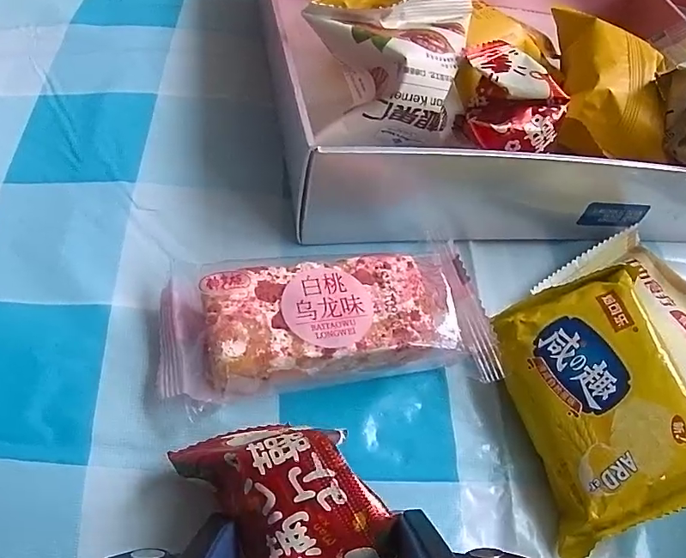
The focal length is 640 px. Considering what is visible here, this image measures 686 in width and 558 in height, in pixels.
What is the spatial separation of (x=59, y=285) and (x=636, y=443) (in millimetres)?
195

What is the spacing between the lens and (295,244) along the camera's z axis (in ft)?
0.769

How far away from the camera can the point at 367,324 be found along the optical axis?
0.621 ft

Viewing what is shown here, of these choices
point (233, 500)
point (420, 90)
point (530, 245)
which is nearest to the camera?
point (233, 500)

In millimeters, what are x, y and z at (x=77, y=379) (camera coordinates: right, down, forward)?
(-83, 30, 187)

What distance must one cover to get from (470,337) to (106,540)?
0.128m

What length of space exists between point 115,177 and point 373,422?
137 mm

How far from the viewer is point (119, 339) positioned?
7.78 inches

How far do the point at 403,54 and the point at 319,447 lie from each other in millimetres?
148

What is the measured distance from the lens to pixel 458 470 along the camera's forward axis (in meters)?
0.192

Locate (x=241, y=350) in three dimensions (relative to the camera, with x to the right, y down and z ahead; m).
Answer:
(-0.028, 0.020, 0.178)

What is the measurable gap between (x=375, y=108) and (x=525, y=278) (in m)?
0.087

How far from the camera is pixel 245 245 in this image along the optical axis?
23.0 cm

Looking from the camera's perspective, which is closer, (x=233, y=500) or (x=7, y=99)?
(x=233, y=500)

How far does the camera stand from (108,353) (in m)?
0.194

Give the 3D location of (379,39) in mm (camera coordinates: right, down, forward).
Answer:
(14, -90, 229)

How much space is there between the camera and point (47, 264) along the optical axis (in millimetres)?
210

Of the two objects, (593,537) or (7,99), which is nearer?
(593,537)

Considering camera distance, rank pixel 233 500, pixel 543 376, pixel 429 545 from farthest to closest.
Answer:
1. pixel 543 376
2. pixel 233 500
3. pixel 429 545

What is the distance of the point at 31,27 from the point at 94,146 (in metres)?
0.111

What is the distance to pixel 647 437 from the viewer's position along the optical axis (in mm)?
176

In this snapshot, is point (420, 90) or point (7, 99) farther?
point (7, 99)

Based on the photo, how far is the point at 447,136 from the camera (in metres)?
0.255
